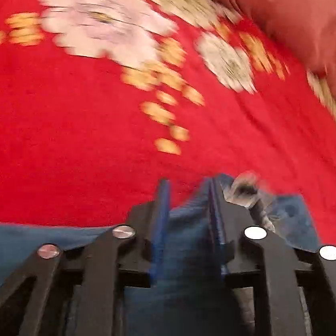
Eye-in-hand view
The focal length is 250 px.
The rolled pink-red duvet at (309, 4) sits 40.7 centimetres from the camera.
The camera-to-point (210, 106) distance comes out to 25.6 centimetres.
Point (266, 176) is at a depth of 25.2 centimetres.
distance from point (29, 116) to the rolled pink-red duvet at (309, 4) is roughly 60.0 centimetres
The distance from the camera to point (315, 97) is 44.6 centimetres.
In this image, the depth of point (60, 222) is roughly 13.6 centimetres.
